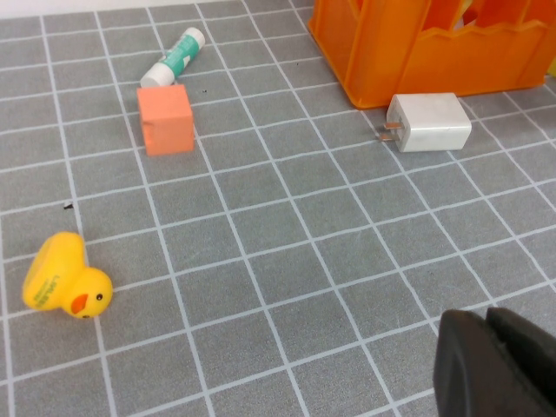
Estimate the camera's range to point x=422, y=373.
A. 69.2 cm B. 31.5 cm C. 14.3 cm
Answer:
B. 31.5 cm
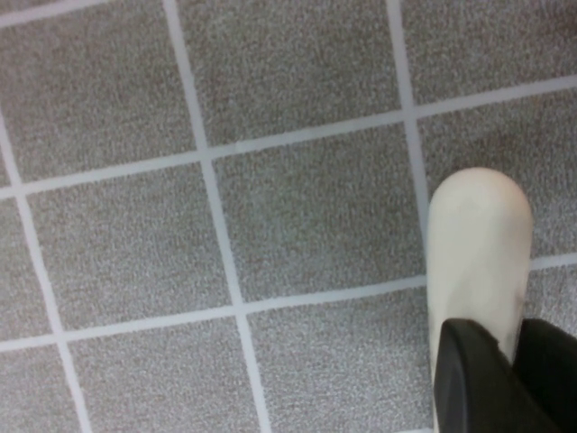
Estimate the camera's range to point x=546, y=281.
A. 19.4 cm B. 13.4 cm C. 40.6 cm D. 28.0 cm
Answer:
B. 13.4 cm
